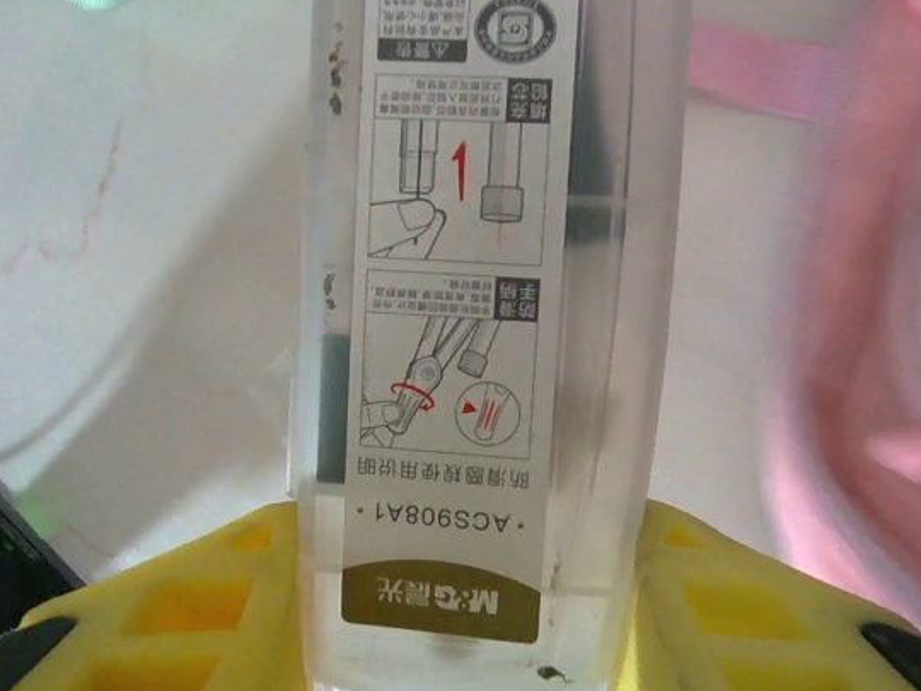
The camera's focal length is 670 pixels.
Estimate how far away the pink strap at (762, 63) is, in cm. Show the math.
Actual span ≈ 2.6 cm
Opposite edges: (753, 107), (768, 37)
Span in pixels = √((768 − 753)² + (107 − 37)²) = 72 px
Distance from the camera = focal length × actual span / span in pixels = 670 × 2.6 / 72 = 24.2 cm
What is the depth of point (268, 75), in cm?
32.7
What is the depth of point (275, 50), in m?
0.33
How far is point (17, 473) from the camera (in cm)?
38.9
